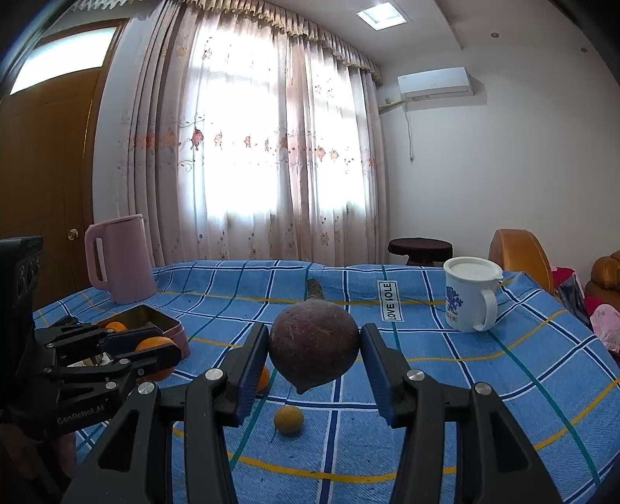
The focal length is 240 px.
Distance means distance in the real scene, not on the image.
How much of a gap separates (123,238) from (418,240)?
7.444 feet

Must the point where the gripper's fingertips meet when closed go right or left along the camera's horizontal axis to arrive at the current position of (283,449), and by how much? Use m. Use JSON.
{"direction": "left", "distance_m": 0.025}

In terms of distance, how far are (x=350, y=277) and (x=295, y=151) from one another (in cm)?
135.2

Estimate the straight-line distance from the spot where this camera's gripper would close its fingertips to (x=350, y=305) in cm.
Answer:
30.0

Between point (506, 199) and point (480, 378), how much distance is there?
7.571ft

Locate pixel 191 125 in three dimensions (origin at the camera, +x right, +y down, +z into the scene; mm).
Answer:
(-668, -781, 1013)

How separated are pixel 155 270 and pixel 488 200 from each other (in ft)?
8.345

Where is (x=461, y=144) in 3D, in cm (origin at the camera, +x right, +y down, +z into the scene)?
(148.2, -121.6, 179.6)

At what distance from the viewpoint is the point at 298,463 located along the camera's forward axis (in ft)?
0.458

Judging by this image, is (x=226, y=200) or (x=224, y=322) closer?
(x=224, y=322)

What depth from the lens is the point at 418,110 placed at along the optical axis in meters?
1.979

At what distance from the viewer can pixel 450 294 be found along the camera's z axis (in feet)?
1.034

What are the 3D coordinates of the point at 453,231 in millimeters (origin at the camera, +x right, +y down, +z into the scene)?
(1425, -363, 2091)

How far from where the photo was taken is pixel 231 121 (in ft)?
3.839

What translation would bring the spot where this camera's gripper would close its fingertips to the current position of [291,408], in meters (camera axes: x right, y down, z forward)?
(-0.020, 0.088, 0.055)

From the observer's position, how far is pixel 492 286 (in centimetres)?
26.3

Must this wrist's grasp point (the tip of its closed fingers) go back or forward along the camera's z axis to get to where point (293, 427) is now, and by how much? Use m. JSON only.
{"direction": "forward", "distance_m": 0.040}

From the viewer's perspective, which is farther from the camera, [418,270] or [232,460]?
[418,270]

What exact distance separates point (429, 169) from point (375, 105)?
90.0 centimetres

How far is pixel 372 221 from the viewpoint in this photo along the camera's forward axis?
2.272m

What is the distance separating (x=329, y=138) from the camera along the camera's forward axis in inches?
69.39

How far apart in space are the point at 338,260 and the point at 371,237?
0.504 meters

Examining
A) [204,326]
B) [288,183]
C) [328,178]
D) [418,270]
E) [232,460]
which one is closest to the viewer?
[232,460]

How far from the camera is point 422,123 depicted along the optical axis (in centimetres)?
200.5

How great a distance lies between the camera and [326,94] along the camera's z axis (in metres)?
1.644

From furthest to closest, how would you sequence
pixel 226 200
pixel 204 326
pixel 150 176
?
1. pixel 226 200
2. pixel 150 176
3. pixel 204 326
